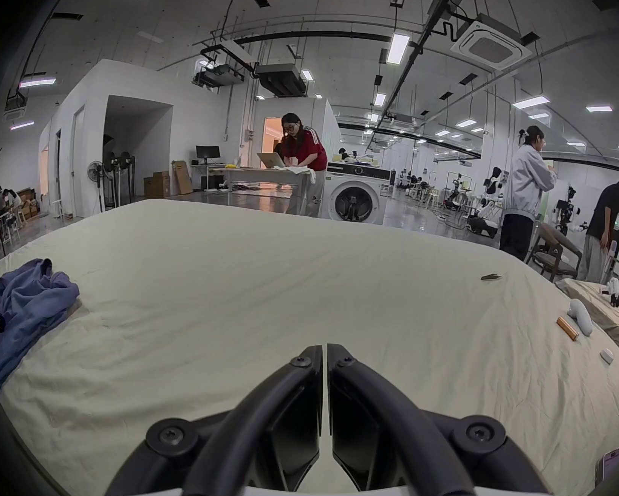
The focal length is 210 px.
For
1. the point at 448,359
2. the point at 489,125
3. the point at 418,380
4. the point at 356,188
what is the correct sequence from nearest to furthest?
the point at 418,380 < the point at 448,359 < the point at 356,188 < the point at 489,125

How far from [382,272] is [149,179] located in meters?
6.181

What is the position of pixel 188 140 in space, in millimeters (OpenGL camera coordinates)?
(-3350, 2928, -4856)

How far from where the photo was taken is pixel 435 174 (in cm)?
657.3

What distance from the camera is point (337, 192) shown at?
6.291 feet

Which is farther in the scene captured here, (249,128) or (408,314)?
(249,128)

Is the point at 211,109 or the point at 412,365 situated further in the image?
the point at 211,109

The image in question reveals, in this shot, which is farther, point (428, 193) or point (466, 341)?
point (428, 193)

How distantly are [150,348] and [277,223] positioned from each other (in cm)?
59.2

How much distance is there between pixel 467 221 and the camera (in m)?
3.873

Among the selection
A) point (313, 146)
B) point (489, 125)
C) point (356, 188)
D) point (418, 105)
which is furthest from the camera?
point (418, 105)

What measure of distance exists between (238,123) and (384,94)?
4.784m

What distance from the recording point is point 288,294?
0.343 metres

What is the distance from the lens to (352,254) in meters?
0.523

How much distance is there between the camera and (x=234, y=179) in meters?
2.027

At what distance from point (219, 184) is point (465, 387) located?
6618mm

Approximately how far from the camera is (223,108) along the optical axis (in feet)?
18.368

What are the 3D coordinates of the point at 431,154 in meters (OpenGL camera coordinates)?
(4.300, 3.424, -6.418)

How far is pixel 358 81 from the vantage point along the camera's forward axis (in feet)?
21.450

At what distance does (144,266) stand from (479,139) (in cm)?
962.0

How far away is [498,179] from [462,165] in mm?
3620

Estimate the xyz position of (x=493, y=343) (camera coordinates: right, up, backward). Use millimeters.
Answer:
(282, -148, -226)

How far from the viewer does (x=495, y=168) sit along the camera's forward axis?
324.8 cm
